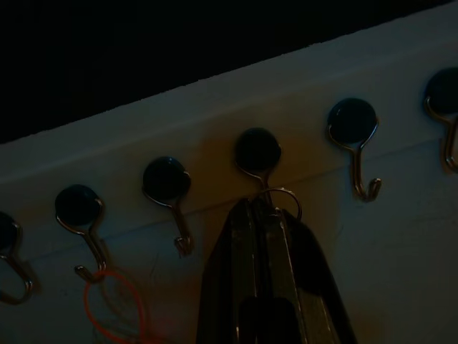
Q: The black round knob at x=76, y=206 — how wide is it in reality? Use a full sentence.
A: The black round knob at x=76, y=206 has a width of 18 mm.
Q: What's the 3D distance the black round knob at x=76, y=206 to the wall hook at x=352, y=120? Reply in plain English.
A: Straight-line distance, the black round knob at x=76, y=206 to the wall hook at x=352, y=120: 115 mm.
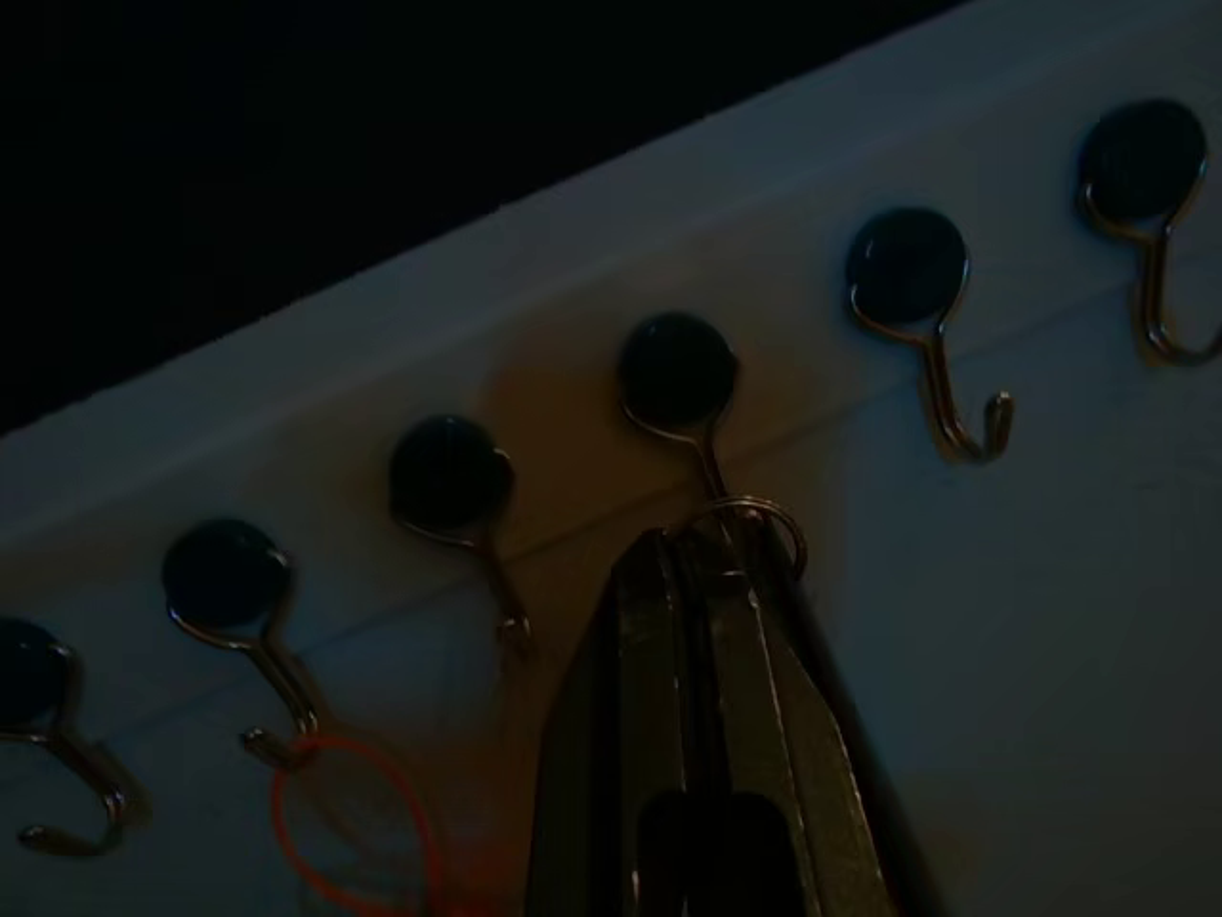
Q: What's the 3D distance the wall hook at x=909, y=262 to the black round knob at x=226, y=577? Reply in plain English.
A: Straight-line distance, the wall hook at x=909, y=262 to the black round knob at x=226, y=577: 114 mm.
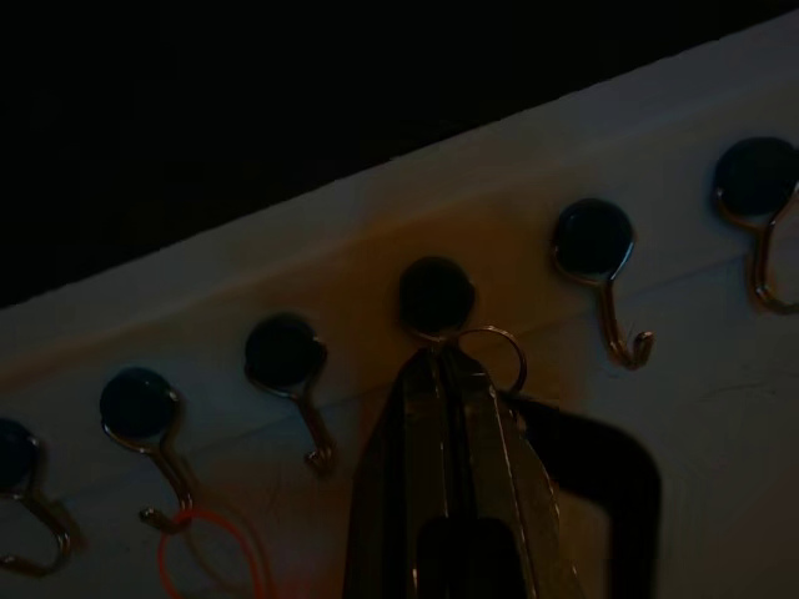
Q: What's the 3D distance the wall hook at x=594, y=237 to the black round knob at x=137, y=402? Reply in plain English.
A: Straight-line distance, the wall hook at x=594, y=237 to the black round knob at x=137, y=402: 121 mm.
